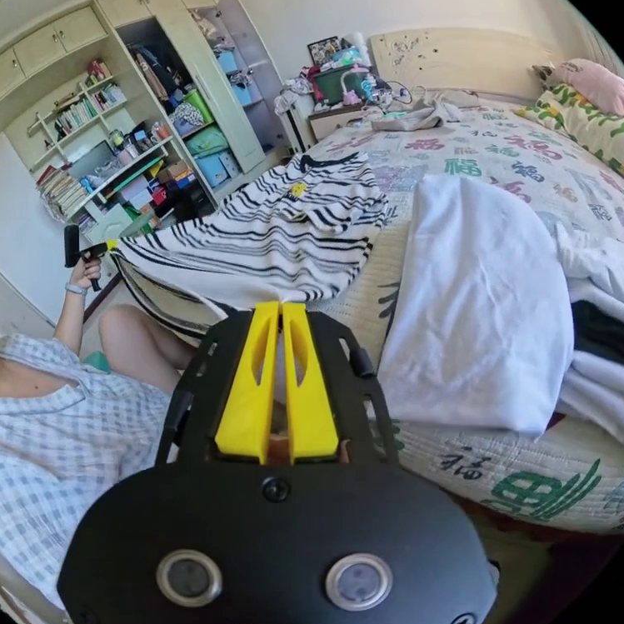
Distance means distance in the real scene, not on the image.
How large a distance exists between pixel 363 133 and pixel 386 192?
623 millimetres

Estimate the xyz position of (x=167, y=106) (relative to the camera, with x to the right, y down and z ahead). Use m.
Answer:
(-1.174, -1.794, 1.282)

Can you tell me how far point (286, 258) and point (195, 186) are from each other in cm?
187.7

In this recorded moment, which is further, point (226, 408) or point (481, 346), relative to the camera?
point (481, 346)

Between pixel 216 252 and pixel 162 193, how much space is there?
2004mm

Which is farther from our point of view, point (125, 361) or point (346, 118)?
point (346, 118)

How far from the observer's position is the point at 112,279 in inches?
72.48

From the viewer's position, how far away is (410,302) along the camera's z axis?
0.194m

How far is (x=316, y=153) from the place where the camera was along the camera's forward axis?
78.8cm

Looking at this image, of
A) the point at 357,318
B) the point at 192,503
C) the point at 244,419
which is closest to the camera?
the point at 192,503

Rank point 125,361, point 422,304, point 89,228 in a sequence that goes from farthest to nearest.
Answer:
point 89,228
point 125,361
point 422,304

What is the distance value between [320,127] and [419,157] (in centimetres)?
144.7

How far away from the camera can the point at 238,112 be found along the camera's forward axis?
1.693m

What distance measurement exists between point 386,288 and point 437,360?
0.473 ft

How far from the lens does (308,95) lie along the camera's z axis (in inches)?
55.65

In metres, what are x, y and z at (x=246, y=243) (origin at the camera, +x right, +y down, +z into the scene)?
(-0.132, -0.140, 0.454)

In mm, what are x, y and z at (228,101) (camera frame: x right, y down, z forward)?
(-696, -1970, 1557)

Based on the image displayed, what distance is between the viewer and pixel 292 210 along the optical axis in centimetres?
48.2

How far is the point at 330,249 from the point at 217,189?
2105 millimetres

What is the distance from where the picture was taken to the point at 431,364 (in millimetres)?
153

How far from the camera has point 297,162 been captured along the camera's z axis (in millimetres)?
639

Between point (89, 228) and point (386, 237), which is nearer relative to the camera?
point (386, 237)

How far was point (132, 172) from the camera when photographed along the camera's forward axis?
4.349ft
